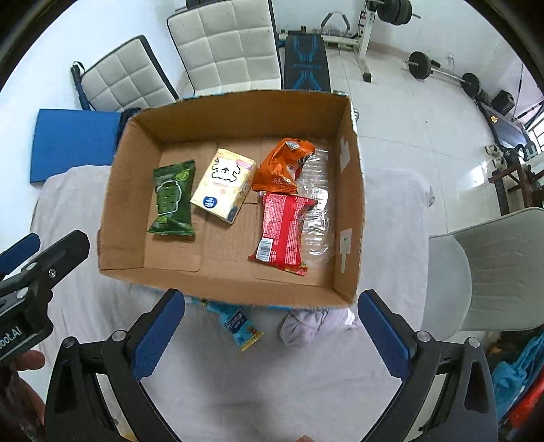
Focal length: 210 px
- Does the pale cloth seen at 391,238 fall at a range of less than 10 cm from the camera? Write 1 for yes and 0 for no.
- 0
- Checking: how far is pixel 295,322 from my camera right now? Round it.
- Around 27 cm.
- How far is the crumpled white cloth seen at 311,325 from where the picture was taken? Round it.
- Around 26 cm.
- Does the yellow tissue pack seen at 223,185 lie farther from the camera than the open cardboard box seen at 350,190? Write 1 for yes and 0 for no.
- 1
